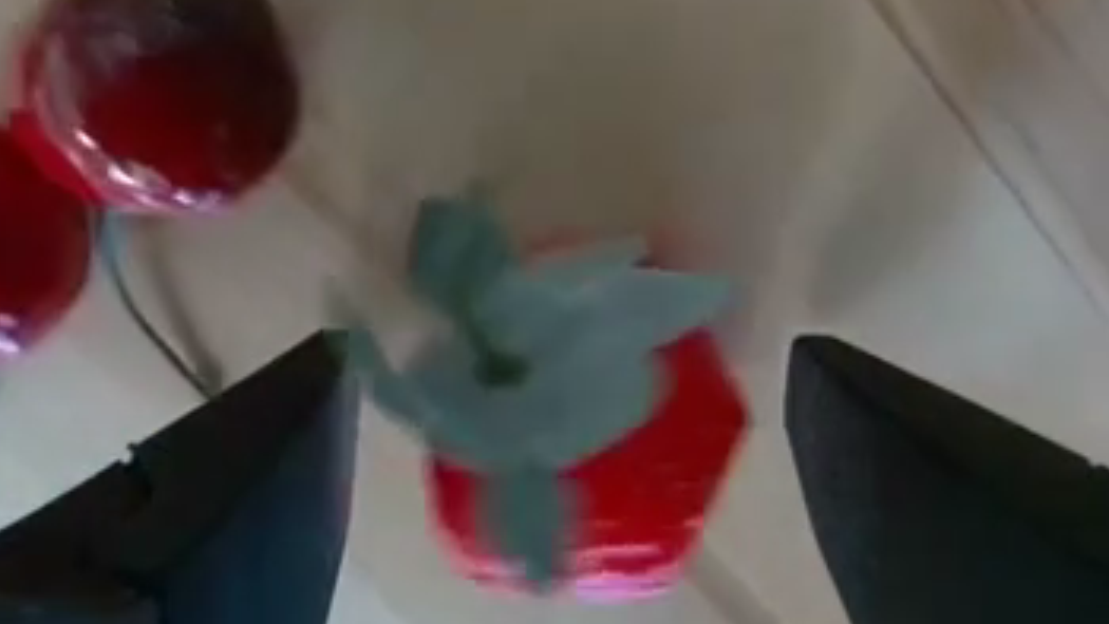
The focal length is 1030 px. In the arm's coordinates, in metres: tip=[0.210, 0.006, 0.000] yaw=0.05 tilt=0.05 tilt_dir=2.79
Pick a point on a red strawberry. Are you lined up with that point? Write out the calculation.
Red strawberry: at (590, 422)
Going straight down, the gripper lands at: (579, 375)
Gap right in the image ≈ 0.002 m
Gap up in the image ≈ -0.002 m
Image right, in the arm's axes = (cos(yaw), sin(yaw)) = (cos(0.05), sin(0.05)) = (0.999, 0.050)
Image up, in the arm's axes = (-sin(yaw), cos(yaw)) = (-0.050, 0.999)
Move = gap right * image right + gap up * image up = 0.002 * (0.999, 0.050) + (-0.002) * (-0.050, 0.999) = (0.002, -0.002) m
New position = tip + move = (0.210, 0.006) + (0.002, -0.002) = (0.212, 0.004) m
Length of the move = sqrt(0.002^2 + (-0.002)^2) = 0.003 m
Lined up (within 0.02 m)? 0.003 < 0.02, so yes
